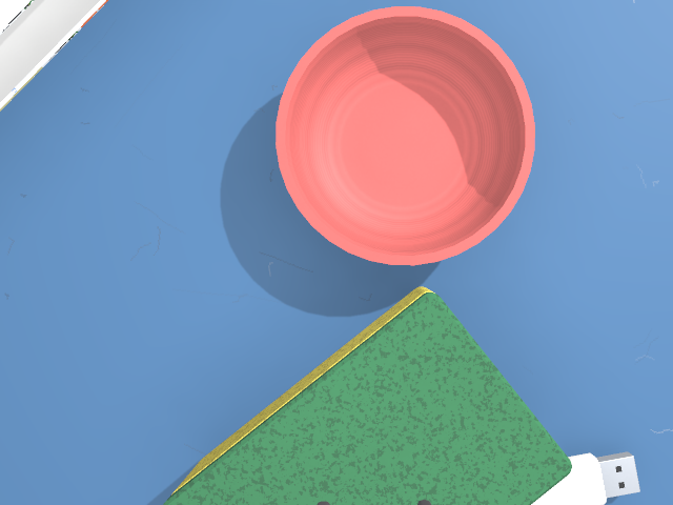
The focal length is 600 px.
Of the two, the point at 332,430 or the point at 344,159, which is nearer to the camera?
the point at 332,430

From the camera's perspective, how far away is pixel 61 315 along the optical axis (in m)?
0.210

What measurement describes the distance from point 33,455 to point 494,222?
17.1cm

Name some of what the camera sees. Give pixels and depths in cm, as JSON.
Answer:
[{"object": "sponge", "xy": [388, 427], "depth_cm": 16.5}, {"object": "bowl", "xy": [405, 136], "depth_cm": 19.9}, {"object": "plug", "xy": [594, 481], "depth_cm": 18.9}]

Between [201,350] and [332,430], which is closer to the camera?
[332,430]

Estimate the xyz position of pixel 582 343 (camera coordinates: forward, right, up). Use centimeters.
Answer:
(19.9, 8.3, -3.1)

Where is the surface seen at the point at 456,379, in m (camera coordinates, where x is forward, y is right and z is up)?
(0.164, 0.033, -0.035)

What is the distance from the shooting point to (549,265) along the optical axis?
0.656 ft

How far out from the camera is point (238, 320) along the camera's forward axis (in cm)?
20.6

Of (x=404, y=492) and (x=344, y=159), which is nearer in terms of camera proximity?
(x=404, y=492)

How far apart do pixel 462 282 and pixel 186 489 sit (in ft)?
0.345

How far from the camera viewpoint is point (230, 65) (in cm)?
20.7

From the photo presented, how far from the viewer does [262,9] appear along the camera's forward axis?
206 mm

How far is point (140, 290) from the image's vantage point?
0.208 metres

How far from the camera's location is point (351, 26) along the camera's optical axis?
18.5 centimetres

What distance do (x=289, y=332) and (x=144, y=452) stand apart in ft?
0.208

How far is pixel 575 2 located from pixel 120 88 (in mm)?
157

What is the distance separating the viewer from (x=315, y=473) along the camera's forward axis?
16.6cm
